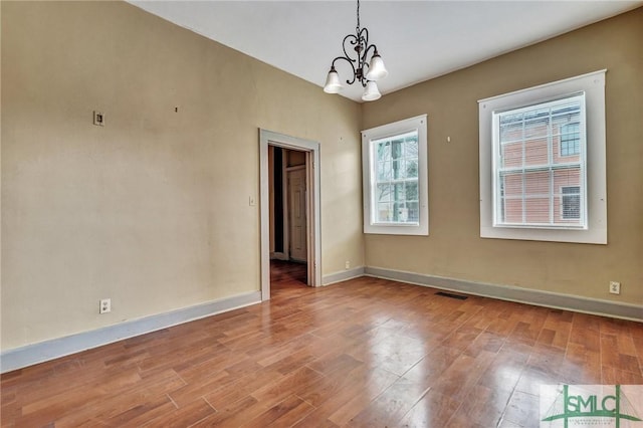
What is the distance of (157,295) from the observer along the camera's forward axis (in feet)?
9.36

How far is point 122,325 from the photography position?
262 cm

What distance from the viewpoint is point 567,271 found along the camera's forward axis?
3.25 m

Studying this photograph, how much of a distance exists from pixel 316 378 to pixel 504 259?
2975 millimetres

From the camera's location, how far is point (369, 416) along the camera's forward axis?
1.59 metres

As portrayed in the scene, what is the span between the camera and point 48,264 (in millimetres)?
2297

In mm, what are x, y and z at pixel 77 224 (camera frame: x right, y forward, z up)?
(-2038, 2430, -88)

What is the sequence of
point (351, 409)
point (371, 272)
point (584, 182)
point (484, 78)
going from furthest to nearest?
point (371, 272)
point (484, 78)
point (584, 182)
point (351, 409)

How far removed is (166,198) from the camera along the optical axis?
2928 mm

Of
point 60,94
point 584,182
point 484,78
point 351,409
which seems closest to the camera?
point 351,409

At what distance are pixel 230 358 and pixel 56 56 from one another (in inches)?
110

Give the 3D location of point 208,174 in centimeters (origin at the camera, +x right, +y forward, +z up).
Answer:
(-127, 326, 45)

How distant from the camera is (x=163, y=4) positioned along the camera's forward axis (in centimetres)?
274

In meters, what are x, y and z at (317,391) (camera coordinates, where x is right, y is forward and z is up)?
(-0.02, 1.83, -1.12)

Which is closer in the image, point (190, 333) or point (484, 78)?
point (190, 333)

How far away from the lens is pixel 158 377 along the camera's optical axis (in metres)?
2.02

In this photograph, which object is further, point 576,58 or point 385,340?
point 576,58

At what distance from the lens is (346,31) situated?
123 inches

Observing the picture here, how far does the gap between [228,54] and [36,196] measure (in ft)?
7.81

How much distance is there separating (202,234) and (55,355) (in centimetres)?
149

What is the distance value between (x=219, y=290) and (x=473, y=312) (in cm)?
286

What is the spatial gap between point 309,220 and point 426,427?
10.7 feet

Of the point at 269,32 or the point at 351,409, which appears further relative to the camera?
the point at 269,32
